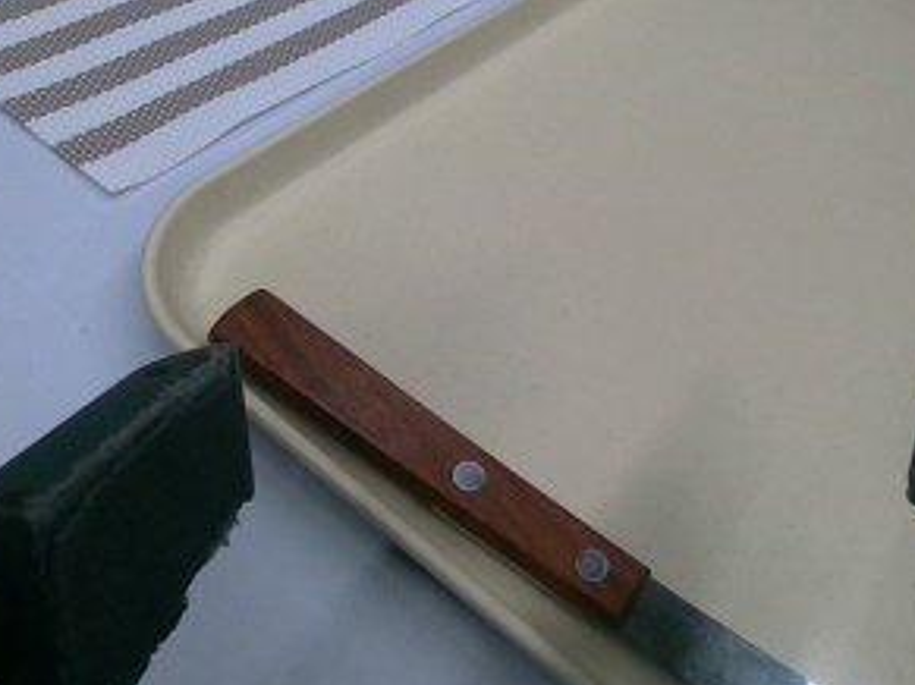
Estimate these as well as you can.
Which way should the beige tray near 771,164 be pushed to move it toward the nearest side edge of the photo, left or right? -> right
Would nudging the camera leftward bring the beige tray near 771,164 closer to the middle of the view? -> no
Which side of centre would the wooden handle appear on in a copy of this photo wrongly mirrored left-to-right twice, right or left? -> left
